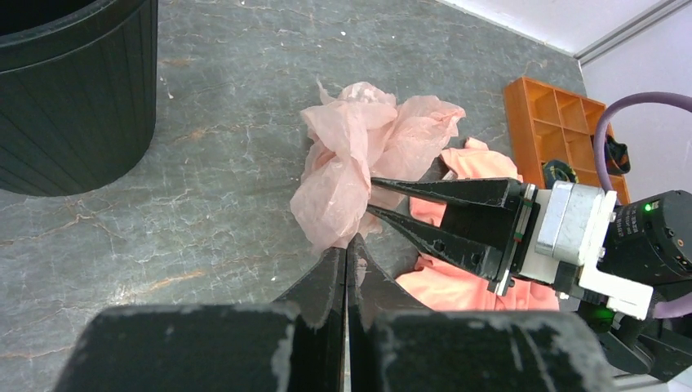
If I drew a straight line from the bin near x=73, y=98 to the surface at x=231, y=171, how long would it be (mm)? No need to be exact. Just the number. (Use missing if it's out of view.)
234
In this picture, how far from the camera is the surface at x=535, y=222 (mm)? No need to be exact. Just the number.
231
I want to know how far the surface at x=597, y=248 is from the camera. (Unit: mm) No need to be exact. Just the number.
179
